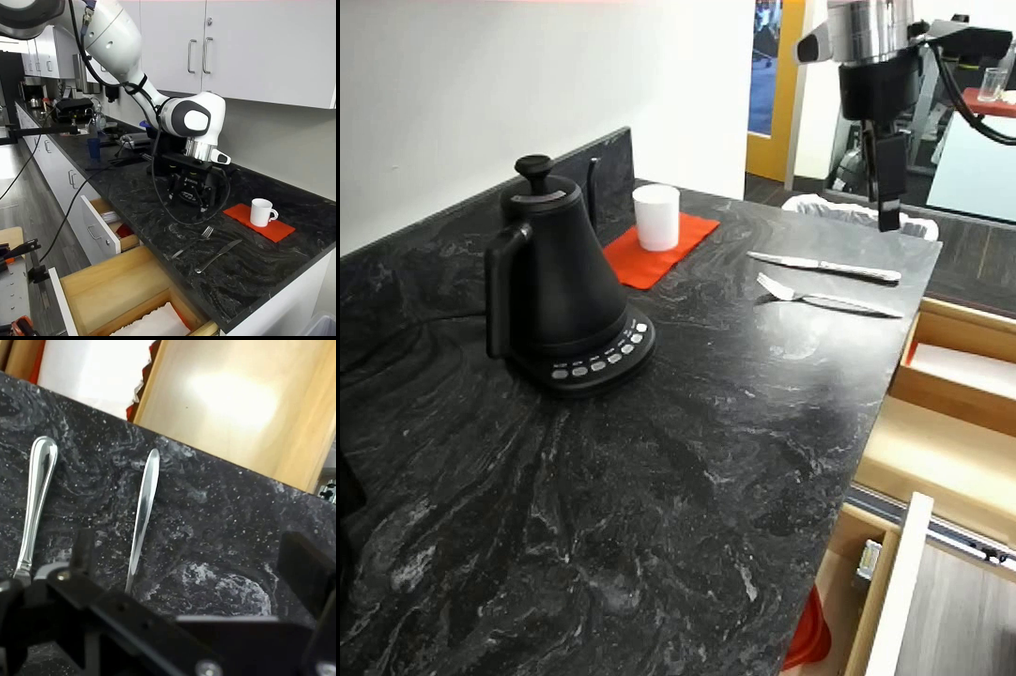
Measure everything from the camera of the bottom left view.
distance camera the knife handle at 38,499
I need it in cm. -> Relative to the camera, the knife handle at 38,499 sits at a depth of 27.1 cm.
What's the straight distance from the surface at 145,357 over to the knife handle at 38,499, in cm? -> The actual distance between the surface at 145,357 and the knife handle at 38,499 is close to 23.7 cm.
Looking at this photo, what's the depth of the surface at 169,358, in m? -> In camera coordinates, the surface at 169,358 has a depth of 0.442 m.
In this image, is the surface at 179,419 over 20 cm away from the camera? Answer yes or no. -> yes
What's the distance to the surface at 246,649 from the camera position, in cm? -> From where the picture was taken, the surface at 246,649 is about 8.8 cm away.
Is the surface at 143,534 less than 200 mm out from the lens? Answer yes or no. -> no
